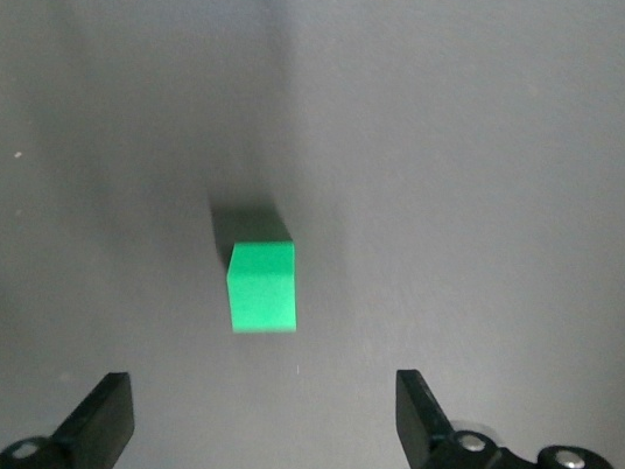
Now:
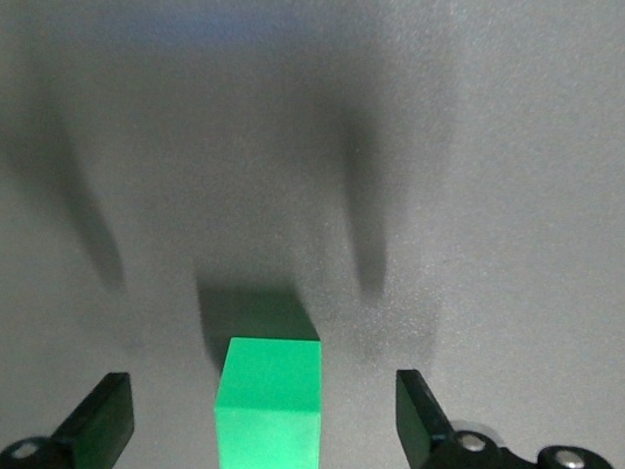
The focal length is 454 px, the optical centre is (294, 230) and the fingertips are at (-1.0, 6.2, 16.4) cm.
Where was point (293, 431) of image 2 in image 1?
[277, 290]
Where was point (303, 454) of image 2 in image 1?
[285, 308]
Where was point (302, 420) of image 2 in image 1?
[283, 282]
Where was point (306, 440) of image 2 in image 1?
[286, 297]
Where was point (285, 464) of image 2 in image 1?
[275, 316]
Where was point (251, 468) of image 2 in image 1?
[253, 319]
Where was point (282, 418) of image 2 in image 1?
[270, 282]
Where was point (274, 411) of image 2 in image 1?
[264, 277]
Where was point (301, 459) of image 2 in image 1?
[284, 311]
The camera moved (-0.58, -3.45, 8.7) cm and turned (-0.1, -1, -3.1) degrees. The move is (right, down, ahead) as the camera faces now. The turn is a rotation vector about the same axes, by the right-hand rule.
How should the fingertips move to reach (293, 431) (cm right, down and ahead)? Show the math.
Same point in image 1: (277, 290)
Lens distortion: small
Corrected for the turn = (277, 290) rotated by (0.1, 1, 3.1) degrees = (282, 288)
Parallax in y = 288 − 431 = -143 px
Pixels from centre = 288 − 230 = 58 px
Depth = (focal length × move down − pixels from centre × move ahead) / parallax = (454 × (-3.45) − 58 × 8.7) / (-143) = (-1566.3 − 504.6) / (-143) = -2070.9 / (-143) = 14.5 cm
Right of the camera = (x − centre x) × depth / focal length = (293 − 294) × 14.5 / 454 = 0.0 cm
Down from the camera = (y − centre y) × depth / focal length = (431 − 230) × 14.5 / 454 = 6.4 cm
Offset = (right, down, depth) − fingertips = (0.0, 6.4, 14.5) − (-1.0, 6.2, 16.4) = (1.0, 0.2, -1.9) cm
Between the fingers? yes
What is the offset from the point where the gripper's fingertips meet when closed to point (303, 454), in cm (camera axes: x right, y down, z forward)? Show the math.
Same point in image 1: (285, 308)
Lens distortion: small
Corrected for the turn = (285, 308) rotated by (0.1, 1, 3.1) degrees = (289, 307)
Parallax in y = 307 − 454 = -147 px
Pixels from centre = 307 − 230 = 77 px
Depth = (focal length × move down − pixels from centre × move ahead) / parallax = (454 × (-3.45) − 77 × 8.7) / (-147) = (-1566.3 − 669.9) / (-147) = -2236.2 / (-147) = 15.2 cm
Right of the camera = (x − centre x) × depth / focal length = (303 − 294) × 15.2 / 454 = 0.3 cm
Down from the camera = (y − centre y) × depth / focal length = (454 − 230) × 15.2 / 454 = 7.5 cm
Offset = (right, down, depth) − fingertips = (0.3, 7.5, 15.2) − (-1.0, 6.2, 16.4) = (1.3, 1.3, -1.2) cm
Between the fingers? maybe
